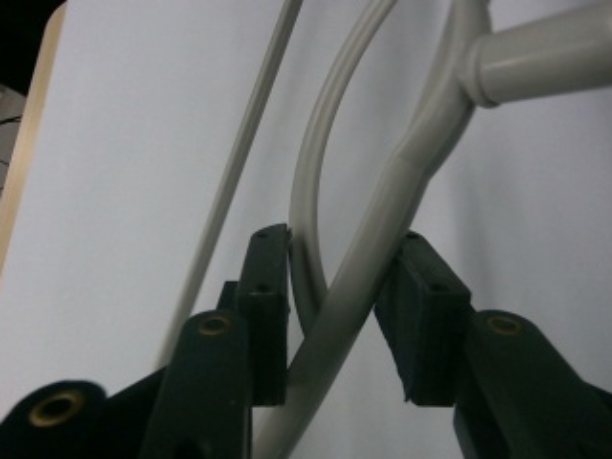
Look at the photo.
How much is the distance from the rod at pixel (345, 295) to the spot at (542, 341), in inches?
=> Roughly 1.5in
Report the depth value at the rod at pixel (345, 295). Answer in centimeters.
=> Roughly 9.1cm
